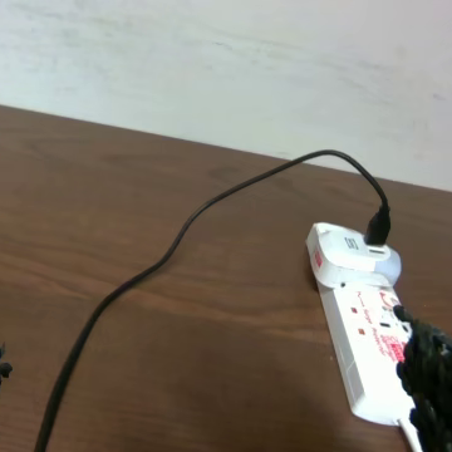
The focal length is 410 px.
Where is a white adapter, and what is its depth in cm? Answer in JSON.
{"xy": [355, 268], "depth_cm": 33.0}
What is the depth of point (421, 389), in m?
0.087
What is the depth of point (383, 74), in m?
0.539
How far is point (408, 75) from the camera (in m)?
0.537
